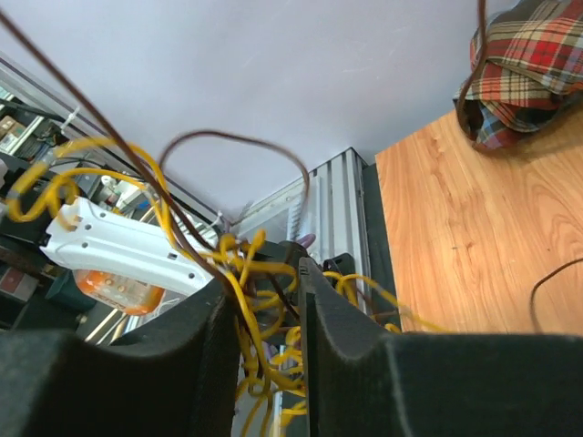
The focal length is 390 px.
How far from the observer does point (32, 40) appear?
0.532 metres

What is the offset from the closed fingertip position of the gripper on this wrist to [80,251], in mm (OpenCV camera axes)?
(-188, 12, 210)

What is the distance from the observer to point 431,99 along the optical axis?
1.854 feet

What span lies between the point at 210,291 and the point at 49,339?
7.4cm

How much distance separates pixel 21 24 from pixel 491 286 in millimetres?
653

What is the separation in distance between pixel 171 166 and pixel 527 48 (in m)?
0.545

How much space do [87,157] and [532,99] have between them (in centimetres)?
59.1

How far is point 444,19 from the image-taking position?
0.486 metres

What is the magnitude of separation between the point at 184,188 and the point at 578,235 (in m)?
0.594

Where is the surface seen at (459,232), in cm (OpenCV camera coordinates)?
(17.8, 1.5, 41.4)

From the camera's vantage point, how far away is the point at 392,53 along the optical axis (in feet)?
1.715

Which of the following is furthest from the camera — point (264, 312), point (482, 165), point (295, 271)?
point (482, 165)

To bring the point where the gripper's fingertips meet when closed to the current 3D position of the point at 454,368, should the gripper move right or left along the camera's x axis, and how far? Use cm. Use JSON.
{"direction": "right", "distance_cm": 2.0}

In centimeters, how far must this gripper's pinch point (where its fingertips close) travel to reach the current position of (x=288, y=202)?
52.7

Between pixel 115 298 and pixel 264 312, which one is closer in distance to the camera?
pixel 264 312

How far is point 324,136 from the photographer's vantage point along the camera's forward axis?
629 millimetres

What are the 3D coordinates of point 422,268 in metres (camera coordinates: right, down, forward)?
(0.140, 0.053, 0.421)

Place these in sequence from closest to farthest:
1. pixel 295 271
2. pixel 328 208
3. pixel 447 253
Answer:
pixel 295 271 < pixel 447 253 < pixel 328 208

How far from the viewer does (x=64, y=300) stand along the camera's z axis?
11.374ft

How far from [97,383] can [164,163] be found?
0.682 meters

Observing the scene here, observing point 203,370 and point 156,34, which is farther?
point 156,34

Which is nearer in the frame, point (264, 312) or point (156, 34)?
point (264, 312)

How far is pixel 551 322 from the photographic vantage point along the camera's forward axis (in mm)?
310

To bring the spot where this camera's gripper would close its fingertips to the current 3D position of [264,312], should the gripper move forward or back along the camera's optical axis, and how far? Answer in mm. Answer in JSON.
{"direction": "forward", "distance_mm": 187}

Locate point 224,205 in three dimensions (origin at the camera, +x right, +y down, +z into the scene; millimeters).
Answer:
(-128, -25, 754)

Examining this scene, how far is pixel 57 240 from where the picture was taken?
36.2 centimetres

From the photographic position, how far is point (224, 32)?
0.516 meters
